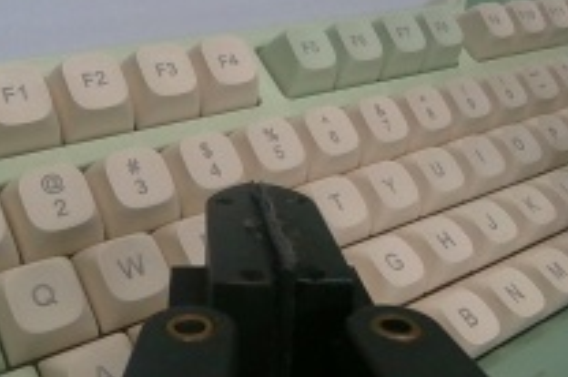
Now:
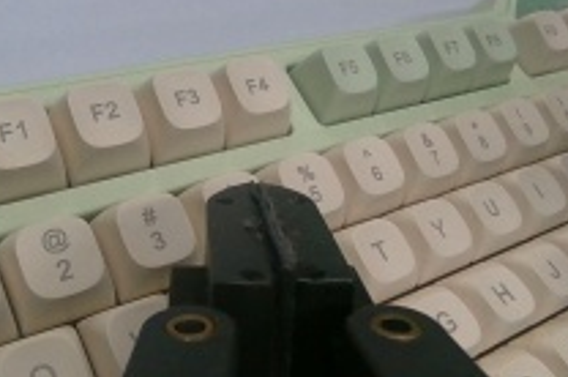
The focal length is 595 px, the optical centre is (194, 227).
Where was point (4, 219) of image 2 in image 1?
[7, 170]
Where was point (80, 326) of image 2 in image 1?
[74, 258]
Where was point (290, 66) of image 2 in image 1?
[259, 47]
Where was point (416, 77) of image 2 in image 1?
[371, 57]
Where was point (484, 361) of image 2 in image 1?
[431, 298]
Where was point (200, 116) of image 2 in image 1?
[178, 85]
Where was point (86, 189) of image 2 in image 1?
[78, 147]
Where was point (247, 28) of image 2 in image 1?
[223, 21]
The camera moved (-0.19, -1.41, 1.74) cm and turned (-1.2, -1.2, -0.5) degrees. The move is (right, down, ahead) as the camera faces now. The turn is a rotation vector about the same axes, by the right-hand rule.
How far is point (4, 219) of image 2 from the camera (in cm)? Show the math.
In image 1: (7, 170)
Lens distortion: small
Corrected for the turn = (7, 170) rotated by (1.2, 1.2, 0.5) degrees = (21, 156)
Parallax in y = 156 - 219 = -63 px
Pixels from centre = 156 - 227 = -71 px
Depth = (focal length × move down - pixels from centre × move ahead) / parallax = (595 × (-1.41) - (-71) × 1.74) / (-63) = (-838.95 - (-123.54)) / (-63) = -715.41 / (-63) = 11.4 cm
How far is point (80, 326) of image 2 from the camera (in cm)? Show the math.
In image 1: (74, 258)
Lens distortion: small
Corrected for the turn = (74, 258) rotated by (1.2, 1.2, 0.5) degrees = (87, 244)
Parallax in y = 244 - 326 = -82 px
Pixels from centre = 244 - 227 = 17 px
Depth = (focal length × move down - pixels from centre × move ahead) / parallax = (595 × (-1.41) - 17 × 1.74) / (-82) = (-838.95 - 29.58) / (-82) = -868.53 / (-82) = 10.6 cm
